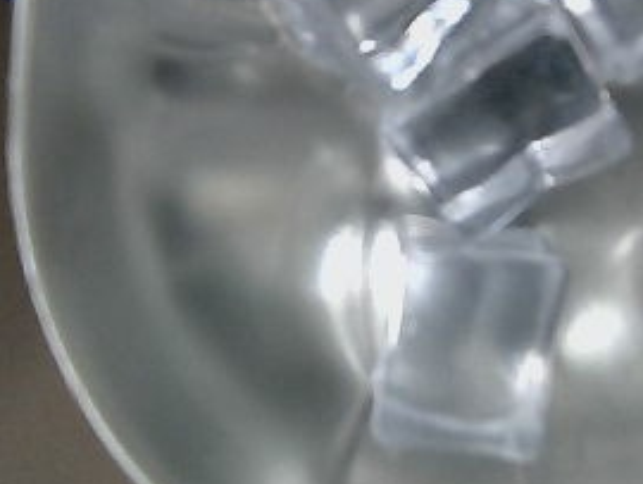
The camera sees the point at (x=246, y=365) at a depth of 15 cm.
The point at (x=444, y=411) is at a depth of 15 cm.
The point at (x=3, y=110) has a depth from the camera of 27 cm.
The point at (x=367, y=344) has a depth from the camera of 16 cm.
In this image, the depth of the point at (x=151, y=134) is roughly 16 cm.
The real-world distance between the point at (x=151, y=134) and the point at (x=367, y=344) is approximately 4 cm.
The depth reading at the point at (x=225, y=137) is 17 cm.
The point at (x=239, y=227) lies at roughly 16 cm from the camera.
